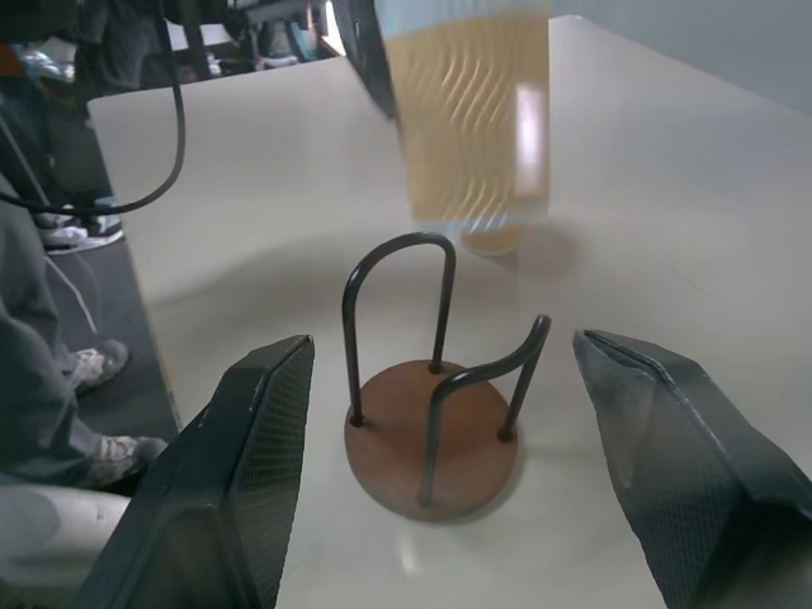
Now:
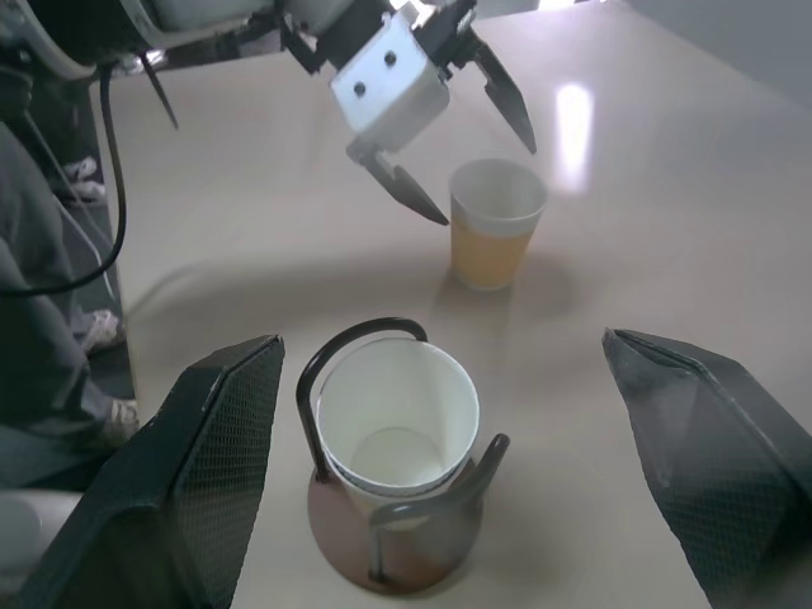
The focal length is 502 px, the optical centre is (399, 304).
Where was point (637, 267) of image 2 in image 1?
[629, 230]
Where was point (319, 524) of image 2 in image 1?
[358, 464]
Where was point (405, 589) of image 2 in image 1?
[451, 515]
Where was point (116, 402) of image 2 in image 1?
[105, 439]
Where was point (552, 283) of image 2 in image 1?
[552, 247]
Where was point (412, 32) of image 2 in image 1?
out of view
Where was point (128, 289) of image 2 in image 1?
[143, 273]
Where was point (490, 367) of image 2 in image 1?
[505, 320]
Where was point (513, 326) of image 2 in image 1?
[521, 284]
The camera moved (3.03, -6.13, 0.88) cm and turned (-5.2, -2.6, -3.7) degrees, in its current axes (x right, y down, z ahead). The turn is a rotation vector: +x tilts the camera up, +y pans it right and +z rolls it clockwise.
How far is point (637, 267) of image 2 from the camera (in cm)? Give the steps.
Same point in image 1: (629, 230)
Lens distortion: small
With the camera's turn undone = (629, 230) rotated by (5.2, 2.6, 3.7) degrees = (667, 197)
Shift in y = 197 − 267 = -70 px
Pixels from centre = 197 − 304 = -107 px
Depth = (focal length × move down − pixels from centre × move ahead) / shift = (502 × (-6.13) − (-107) × 0.88) / (-70) = (-3077.26 − (-94.16)) / (-70) = -2983.1 / (-70) = 42.6 cm
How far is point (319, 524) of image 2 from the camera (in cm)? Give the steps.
Same point in image 1: (358, 464)
Lens distortion: small
With the camera's turn undone = (358, 464) rotated by (5.2, 2.6, 3.7) degrees = (373, 413)
Shift in y = 413 − 524 = -111 px
Pixels from centre = 413 − 304 = 109 px
Depth = (focal length × move down − pixels from centre × move ahead) / shift = (502 × (-6.13) − 109 × 0.88) / (-111) = (-3077.26 − 95.92) / (-111) = -3173.18 / (-111) = 28.6 cm
